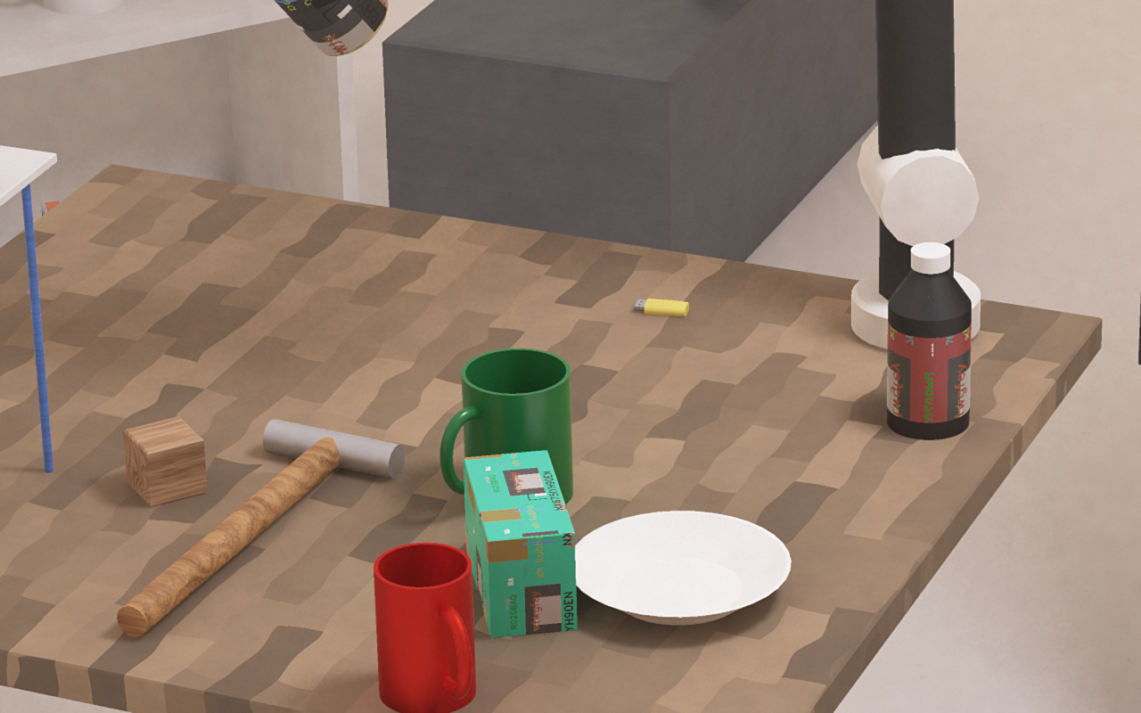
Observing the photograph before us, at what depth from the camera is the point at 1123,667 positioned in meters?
4.42

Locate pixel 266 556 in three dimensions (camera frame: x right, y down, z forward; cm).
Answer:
(-22.5, 14.8, 320.9)

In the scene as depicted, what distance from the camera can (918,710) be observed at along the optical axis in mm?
4350

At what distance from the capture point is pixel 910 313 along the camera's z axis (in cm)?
331.8

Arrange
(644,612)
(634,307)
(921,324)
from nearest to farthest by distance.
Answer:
(644,612), (921,324), (634,307)

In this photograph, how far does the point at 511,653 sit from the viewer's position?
120.84 inches

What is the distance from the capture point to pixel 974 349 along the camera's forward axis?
137.84 inches

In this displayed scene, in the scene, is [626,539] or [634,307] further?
[634,307]

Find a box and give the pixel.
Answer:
(520, 544)

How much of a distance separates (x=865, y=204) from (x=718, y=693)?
2532 mm

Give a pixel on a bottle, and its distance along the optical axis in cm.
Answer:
(929,349), 332.3 cm

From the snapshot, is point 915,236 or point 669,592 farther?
point 915,236

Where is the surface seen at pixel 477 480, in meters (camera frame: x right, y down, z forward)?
(-0.067, 0.090, 3.139)

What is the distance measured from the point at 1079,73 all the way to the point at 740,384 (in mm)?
2518

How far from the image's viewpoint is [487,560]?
3069 millimetres

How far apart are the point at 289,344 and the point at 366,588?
16.77 inches

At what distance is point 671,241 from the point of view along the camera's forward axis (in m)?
5.09

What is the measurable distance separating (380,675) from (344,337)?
23.43 inches

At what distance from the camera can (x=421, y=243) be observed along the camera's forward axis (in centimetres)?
371.5
